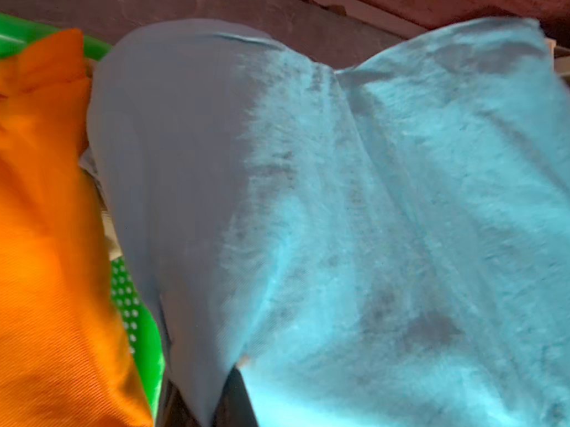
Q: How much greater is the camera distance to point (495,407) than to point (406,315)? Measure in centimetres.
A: 2.4 cm
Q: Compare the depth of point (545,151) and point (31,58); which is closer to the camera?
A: Point (31,58)
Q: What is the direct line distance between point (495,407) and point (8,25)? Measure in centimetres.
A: 28.4 cm
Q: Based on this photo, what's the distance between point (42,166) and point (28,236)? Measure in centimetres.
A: 4.1 cm
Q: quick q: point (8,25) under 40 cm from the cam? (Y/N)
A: Y
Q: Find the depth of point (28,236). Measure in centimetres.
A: 17.9 cm
